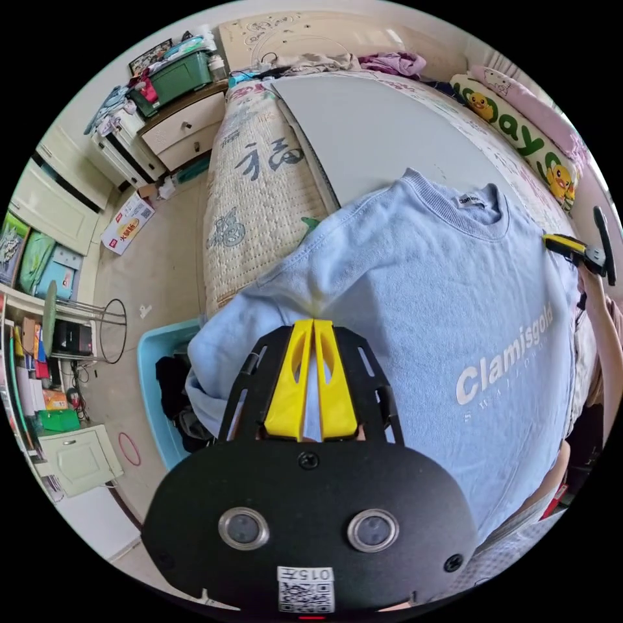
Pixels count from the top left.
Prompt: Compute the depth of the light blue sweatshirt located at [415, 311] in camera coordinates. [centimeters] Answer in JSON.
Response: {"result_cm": 15.6}

